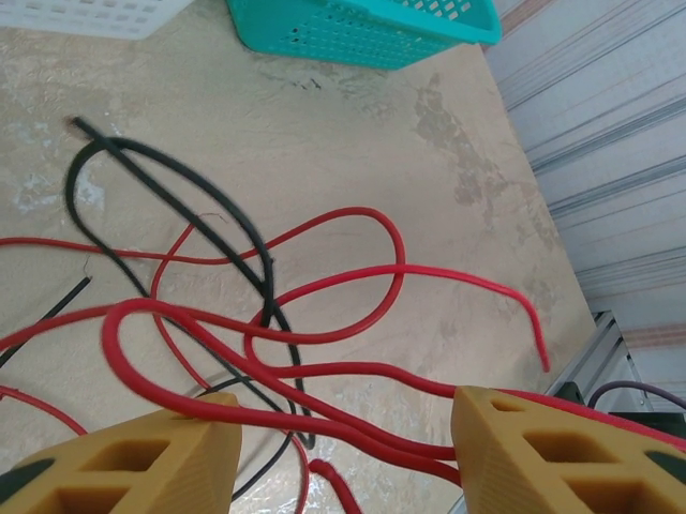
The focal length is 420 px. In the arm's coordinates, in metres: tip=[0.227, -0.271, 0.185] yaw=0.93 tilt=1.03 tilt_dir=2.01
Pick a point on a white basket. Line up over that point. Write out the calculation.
White basket: pixel (108, 18)
Spot straight below the gripper: (138, 418)
Error right in the picture ≈ -0.065 m
Error up in the picture ≈ 0.206 m
Picture right, in the arm's axes = (cos(yaw), sin(yaw)) = (cos(0.93), sin(0.93)) = (0.598, 0.802)
Picture up, in the arm's axes = (-sin(yaw), cos(yaw)) = (-0.802, 0.598)
Move = error right · picture right + error up · picture up = -0.065 · (0.598, 0.802) + 0.206 · (-0.802, 0.598) = (-0.204, 0.071) m
Goal = tip + move = (0.227, -0.271) + (-0.204, 0.071) = (0.023, -0.200) m
Length of the move = √((-0.204)² + 0.071²) = 0.216 m
Lined up already (within 0.02 m)? 0.216 ≥ 0.02, so no
